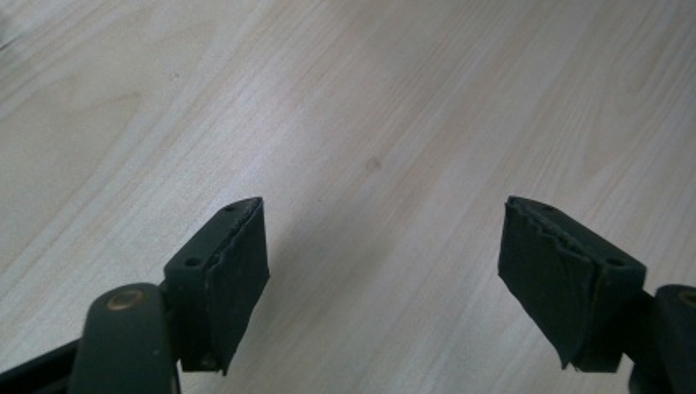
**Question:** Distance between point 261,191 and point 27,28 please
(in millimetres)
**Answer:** roughly 106 millimetres

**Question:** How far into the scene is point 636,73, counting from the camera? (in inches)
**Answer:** roughly 7.0 inches

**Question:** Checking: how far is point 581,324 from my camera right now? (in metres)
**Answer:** roughly 0.067 metres

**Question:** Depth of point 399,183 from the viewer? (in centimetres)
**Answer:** roughly 14.6 centimetres

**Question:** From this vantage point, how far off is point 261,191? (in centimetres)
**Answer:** roughly 13.7 centimetres

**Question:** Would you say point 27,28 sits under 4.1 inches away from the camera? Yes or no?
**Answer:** no

